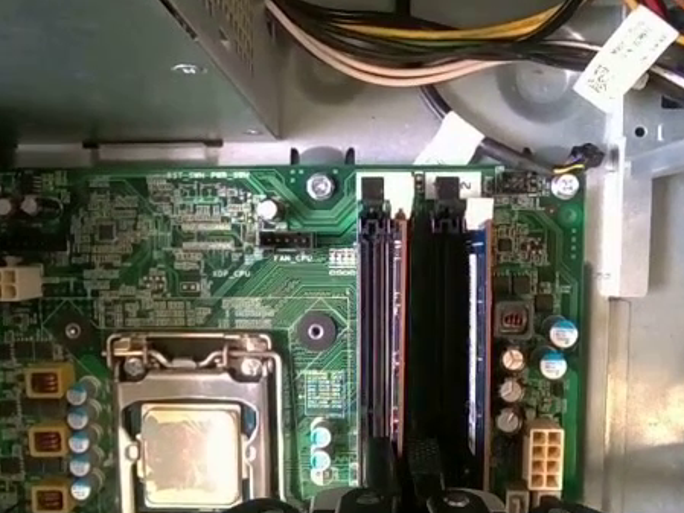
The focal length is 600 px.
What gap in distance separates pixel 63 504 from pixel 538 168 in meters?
0.174

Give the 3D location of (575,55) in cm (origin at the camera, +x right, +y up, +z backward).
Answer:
(6.8, 5.9, -17.7)

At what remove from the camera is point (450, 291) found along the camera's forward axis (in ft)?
0.511

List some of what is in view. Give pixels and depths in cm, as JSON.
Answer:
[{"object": "processor socket", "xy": [189, 448], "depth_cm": 17.9}, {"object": "green motherboard", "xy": [217, 244], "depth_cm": 18.3}]

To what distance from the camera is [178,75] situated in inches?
4.67

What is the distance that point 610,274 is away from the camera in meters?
0.185

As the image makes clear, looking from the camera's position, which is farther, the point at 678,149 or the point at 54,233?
the point at 54,233

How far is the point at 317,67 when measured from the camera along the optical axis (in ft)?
0.623

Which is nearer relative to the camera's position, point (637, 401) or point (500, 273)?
point (500, 273)

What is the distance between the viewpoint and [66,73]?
0.118m

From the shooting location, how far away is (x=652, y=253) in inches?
7.61

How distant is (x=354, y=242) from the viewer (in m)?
0.180

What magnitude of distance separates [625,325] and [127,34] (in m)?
0.170

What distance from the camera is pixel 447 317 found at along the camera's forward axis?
0.512 feet

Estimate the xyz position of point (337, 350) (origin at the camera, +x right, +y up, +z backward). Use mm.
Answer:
(-1, -29, -182)

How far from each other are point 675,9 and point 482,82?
5.5 centimetres

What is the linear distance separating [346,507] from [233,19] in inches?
3.99

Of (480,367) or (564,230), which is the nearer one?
(480,367)
